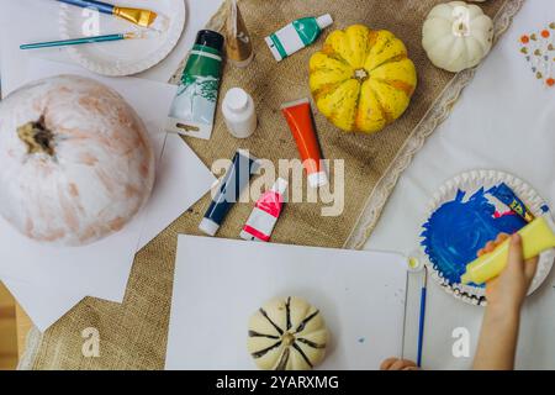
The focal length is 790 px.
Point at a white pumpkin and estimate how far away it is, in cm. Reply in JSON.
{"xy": [287, 336], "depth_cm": 93.7}
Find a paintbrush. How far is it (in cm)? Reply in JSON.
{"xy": [84, 41], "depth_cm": 103.8}
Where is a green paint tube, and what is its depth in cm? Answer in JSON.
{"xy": [199, 88], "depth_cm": 103.2}
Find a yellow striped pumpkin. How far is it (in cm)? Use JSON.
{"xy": [361, 79], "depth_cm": 96.7}
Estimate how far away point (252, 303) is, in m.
1.025
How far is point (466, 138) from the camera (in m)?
1.047
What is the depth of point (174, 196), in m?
1.039
